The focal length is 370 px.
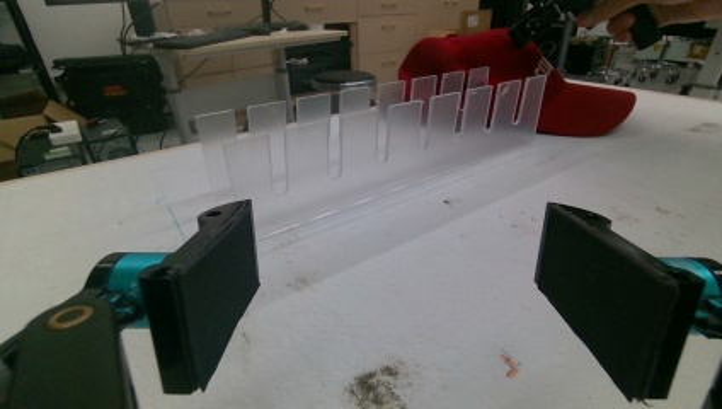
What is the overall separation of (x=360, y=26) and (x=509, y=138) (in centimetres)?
246.5

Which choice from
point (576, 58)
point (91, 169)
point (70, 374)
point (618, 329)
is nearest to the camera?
point (70, 374)

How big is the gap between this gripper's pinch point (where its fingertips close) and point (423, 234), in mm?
130

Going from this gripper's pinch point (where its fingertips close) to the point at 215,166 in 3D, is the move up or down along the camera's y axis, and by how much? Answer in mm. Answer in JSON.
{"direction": "up", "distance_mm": 35}

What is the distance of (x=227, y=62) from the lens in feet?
7.111

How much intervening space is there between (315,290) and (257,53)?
226.8 centimetres

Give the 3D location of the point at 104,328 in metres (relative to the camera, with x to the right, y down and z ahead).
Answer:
(-0.039, 0.019, 0.056)

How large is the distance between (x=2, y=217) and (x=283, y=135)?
0.763 ft

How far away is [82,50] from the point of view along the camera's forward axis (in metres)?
2.385

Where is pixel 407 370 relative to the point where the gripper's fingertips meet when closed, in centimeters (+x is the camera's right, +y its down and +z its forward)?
(1.0, 6.1, 4.0)

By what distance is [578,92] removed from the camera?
418mm

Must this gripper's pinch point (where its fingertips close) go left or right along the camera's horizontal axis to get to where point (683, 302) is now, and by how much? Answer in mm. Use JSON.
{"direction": "right", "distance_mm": 43}

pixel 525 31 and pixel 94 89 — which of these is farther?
pixel 94 89

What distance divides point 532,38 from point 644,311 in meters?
0.437

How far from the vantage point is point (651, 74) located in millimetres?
3355

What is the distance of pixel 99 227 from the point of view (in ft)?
0.845

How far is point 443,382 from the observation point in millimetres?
148

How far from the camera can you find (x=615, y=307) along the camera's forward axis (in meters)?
0.074

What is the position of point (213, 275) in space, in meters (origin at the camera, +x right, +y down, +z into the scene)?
(-0.031, 0.015, 0.077)

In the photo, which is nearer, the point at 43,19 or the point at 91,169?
the point at 91,169

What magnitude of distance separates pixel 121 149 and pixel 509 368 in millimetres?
1671

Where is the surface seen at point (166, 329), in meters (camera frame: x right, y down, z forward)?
(-0.035, 0.022, 0.066)

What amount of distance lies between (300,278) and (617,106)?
39.6 cm

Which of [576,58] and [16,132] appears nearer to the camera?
[16,132]

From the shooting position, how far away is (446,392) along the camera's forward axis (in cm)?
14.4

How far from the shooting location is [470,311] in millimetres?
180

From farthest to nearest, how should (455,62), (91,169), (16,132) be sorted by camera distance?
(16,132)
(455,62)
(91,169)
